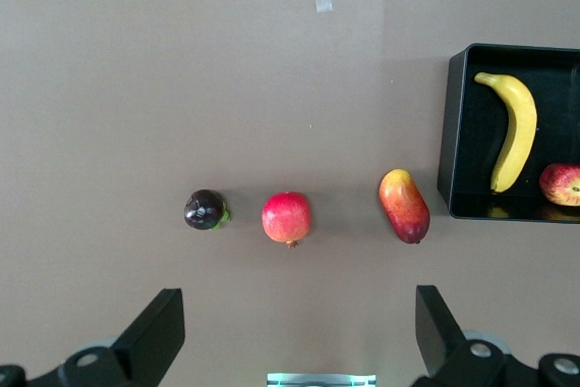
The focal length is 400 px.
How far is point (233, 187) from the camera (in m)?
0.652
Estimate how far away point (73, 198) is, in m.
0.656
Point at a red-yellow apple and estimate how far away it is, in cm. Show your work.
Pixel: (569, 183)
Opposite edges: (568, 163), (568, 205)
Size in pixels = 205 - 163 = 42 px
Real size ≈ 6.3 cm
Distance = focal length * real size / size in pixels = 400 * 6.3 / 42 = 60.0 cm
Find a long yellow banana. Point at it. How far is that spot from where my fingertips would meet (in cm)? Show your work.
Where the fingertips would meet: at (302, 296), depth ≈ 16.4 cm
Long yellow banana: at (517, 97), depth ≈ 58.3 cm
Forward = object depth - fingertip depth = 58.3 - 16.4 = 41.9 cm
Right of the fingertips ≈ 29.3 cm
Down from the fingertips ≈ -13.6 cm
Straight-line distance = sqrt(forward^2 + right^2 + down^2) = sqrt(41.9^2 + 29.3^2 + (-13.6)^2) = 52.9 cm
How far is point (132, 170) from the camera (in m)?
0.647
